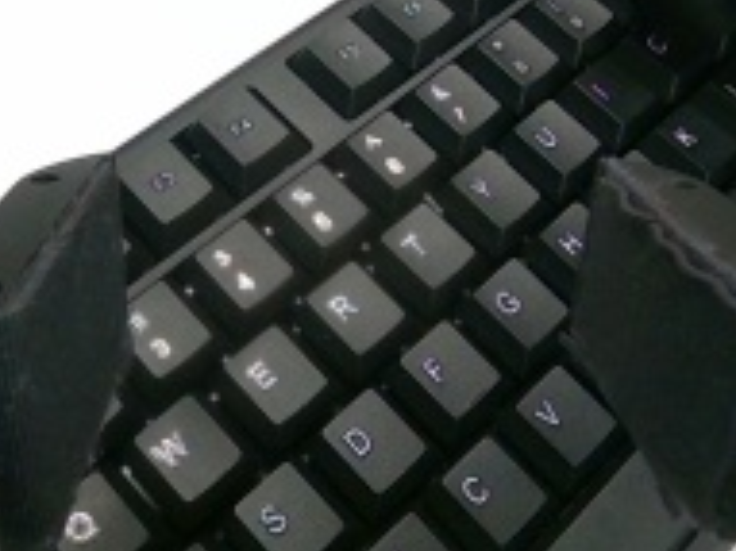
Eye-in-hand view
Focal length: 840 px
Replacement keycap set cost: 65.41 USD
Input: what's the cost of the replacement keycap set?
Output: The replacement keycap set costs 65.41 USD.
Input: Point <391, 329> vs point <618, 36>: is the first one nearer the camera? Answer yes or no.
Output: Yes.
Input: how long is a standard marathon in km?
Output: A standard marathon is 42.195 km long.
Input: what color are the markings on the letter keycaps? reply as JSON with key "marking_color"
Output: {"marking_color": "white"}
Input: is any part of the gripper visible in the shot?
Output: Yes, its dark fingers show at the left and right sides.
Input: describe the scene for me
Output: A close-up, tilted view of a dark keyboard fills most of the frame, with a plain white area at the upper left. Two dark gripper fingers come in from the left and right edges.
